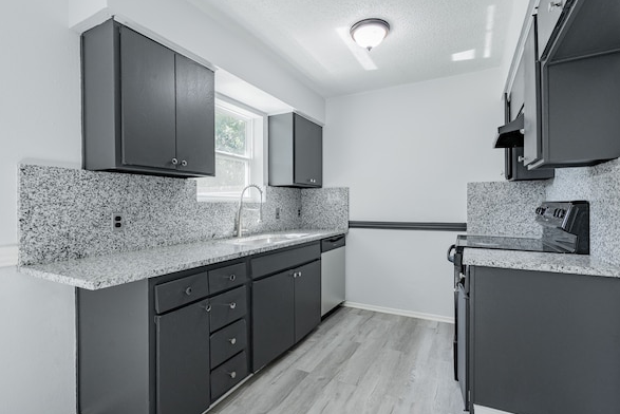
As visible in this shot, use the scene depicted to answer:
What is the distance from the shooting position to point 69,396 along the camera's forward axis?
1.71 m

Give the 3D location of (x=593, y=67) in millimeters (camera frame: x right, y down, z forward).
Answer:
(1231, -609, 1354)

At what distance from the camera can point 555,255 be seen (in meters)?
1.68

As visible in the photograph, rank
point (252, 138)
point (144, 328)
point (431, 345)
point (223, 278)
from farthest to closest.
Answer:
point (252, 138), point (431, 345), point (223, 278), point (144, 328)

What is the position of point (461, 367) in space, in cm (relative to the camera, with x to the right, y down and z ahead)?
(88, 93, 185)

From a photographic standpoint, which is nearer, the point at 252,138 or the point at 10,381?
the point at 10,381

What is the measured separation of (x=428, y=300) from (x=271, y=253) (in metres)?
1.91

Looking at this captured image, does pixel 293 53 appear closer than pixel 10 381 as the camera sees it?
No

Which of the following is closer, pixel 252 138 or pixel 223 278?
pixel 223 278

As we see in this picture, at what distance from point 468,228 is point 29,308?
3.28 metres

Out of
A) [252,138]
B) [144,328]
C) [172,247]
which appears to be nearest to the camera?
[144,328]

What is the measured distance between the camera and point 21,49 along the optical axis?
1.54m

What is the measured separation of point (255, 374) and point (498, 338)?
157 centimetres

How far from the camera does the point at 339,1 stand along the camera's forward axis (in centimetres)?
200

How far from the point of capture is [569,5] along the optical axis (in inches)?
39.7

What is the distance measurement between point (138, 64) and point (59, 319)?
141 cm

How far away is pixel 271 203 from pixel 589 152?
263 centimetres

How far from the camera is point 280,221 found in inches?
140

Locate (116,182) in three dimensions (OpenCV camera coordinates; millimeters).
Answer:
(-1148, -148, 1891)

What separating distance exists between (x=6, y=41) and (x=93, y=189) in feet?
2.51

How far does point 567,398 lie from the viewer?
1.39 m

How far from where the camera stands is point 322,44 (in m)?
2.56

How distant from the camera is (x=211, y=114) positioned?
220 centimetres
